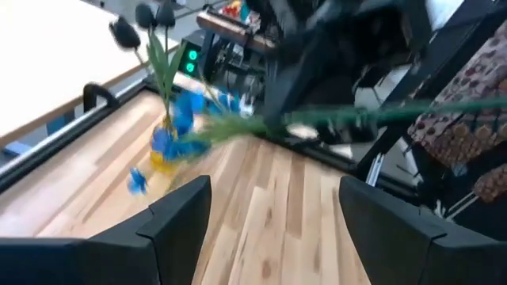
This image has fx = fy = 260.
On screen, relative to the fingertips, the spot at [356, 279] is lower.
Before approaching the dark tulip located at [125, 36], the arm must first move 197 mm to the left and 77 mm up.
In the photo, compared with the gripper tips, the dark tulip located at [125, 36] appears higher.
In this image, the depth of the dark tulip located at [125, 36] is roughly 364 mm.
